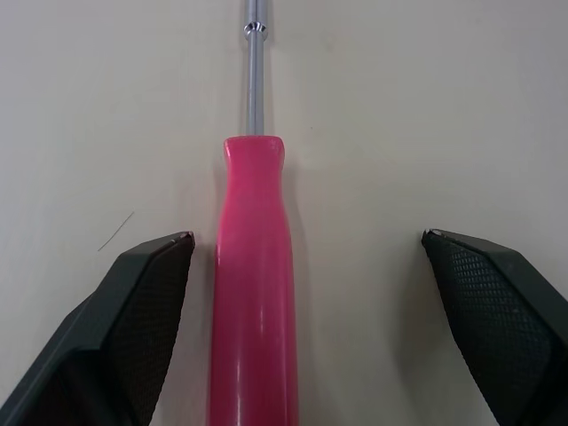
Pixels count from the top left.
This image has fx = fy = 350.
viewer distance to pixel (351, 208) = 106 millimeters
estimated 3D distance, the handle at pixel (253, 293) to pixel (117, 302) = 33 millimeters
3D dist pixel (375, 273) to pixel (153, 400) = 63 millimeters
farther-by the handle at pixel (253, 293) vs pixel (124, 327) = 24 millimeters
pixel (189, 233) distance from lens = 99 millimeters
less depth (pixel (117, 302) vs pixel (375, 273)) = pixel (117, 302)
